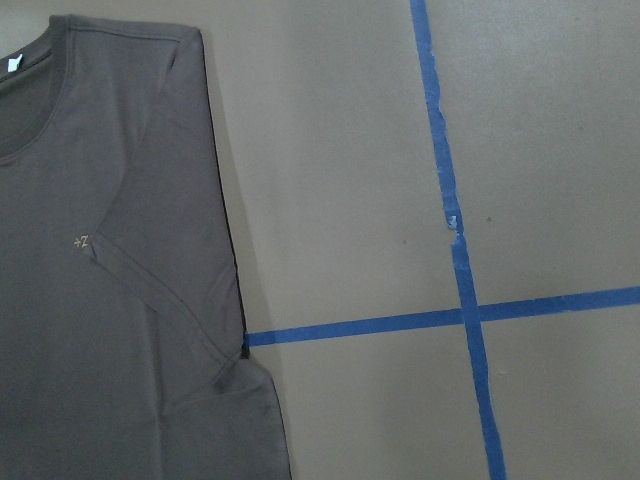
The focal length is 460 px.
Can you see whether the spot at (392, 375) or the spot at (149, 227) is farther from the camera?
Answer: The spot at (149, 227).
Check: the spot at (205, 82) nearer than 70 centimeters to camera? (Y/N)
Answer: Y.
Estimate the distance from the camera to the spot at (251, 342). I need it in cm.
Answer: 34.2 centimeters.
